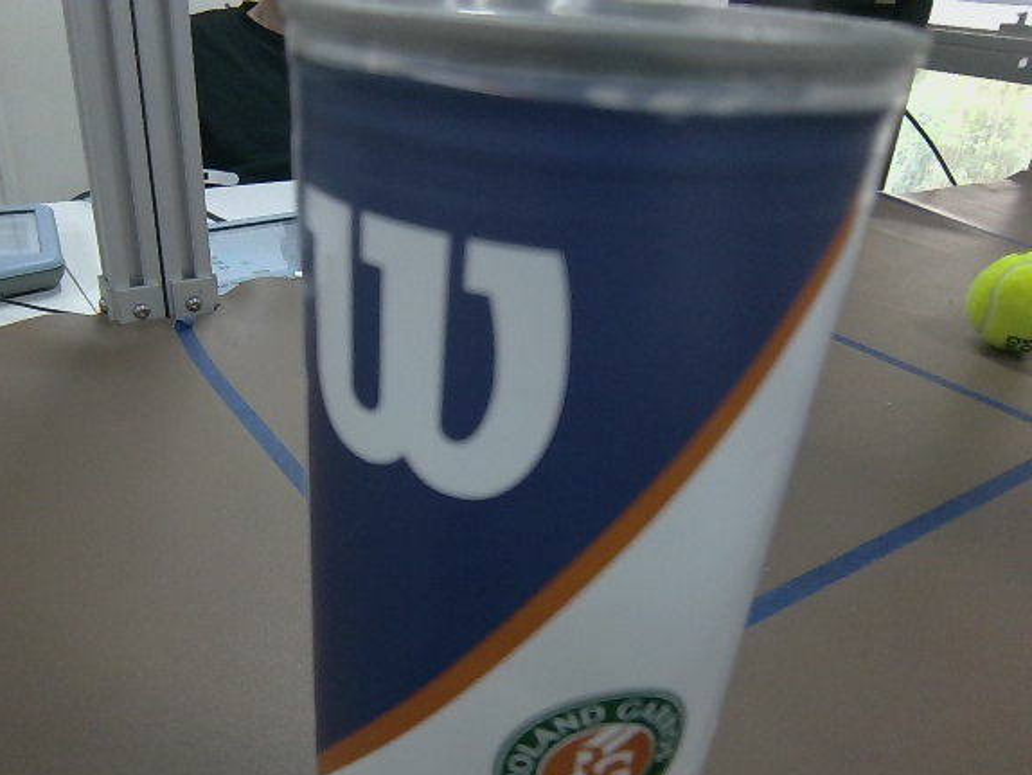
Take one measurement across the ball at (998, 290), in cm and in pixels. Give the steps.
Actual span ≈ 5.9 cm
Edges: (998, 259), (998, 347)
Span in the image = 347 - 259 = 88 px
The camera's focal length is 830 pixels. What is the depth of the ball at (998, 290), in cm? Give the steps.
Depth = focal length * actual span / span in the image = 830 * 5.9 / 88 = 55.6 cm
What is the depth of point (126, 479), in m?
0.384
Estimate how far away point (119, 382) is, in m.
0.464
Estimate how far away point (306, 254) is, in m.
0.105
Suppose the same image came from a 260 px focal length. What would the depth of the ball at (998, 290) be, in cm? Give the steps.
Depth = focal length * actual span / span in the image = 260 * 5.9 / 88 = 17.4 cm
